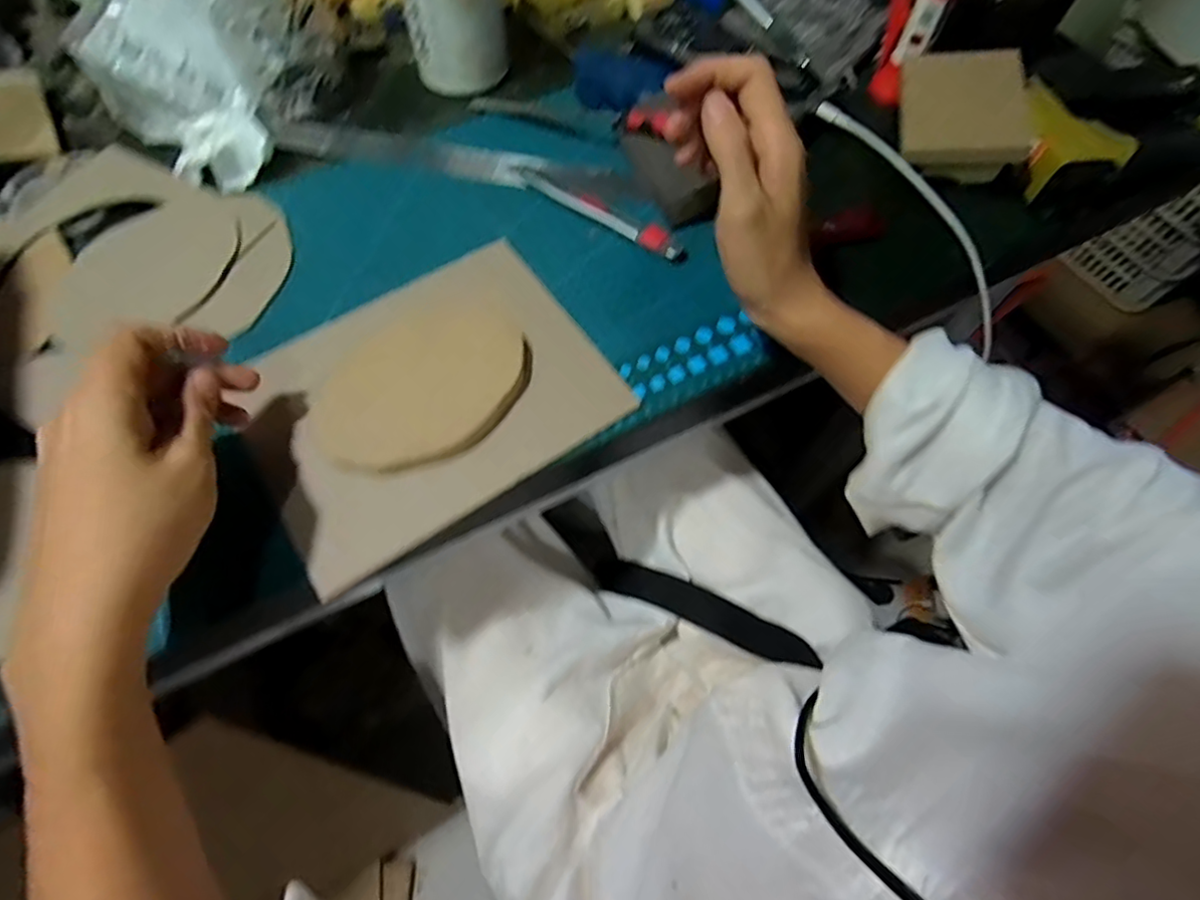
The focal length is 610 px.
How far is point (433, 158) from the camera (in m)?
0.454
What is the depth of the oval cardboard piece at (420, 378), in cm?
36.5
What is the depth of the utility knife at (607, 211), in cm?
42.9
